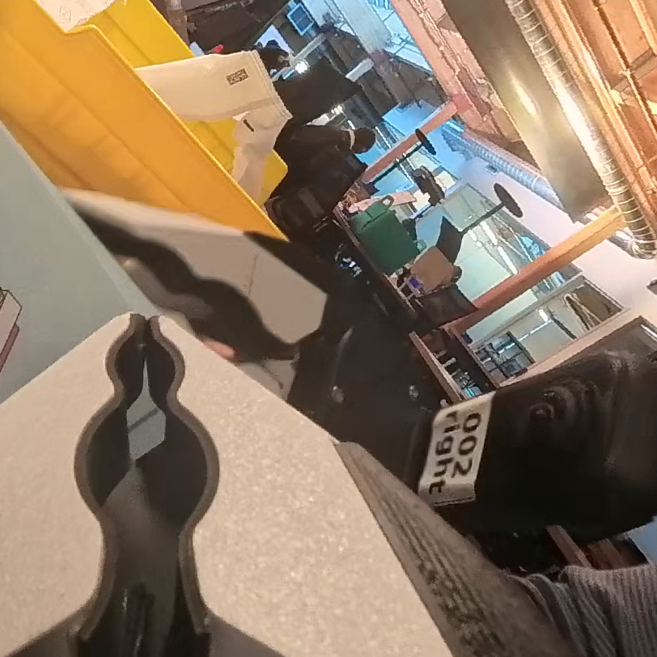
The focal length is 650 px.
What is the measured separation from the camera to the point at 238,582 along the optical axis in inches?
2.84

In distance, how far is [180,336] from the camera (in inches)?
4.65

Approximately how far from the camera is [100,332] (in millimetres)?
116

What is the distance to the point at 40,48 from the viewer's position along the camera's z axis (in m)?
0.238

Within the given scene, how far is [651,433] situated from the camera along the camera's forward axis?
0.627ft

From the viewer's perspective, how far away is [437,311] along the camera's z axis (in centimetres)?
522.3

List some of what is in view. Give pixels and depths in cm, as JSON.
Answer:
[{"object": "yellow bin", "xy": [76, 81], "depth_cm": 25.1}]

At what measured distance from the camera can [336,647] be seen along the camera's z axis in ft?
0.221
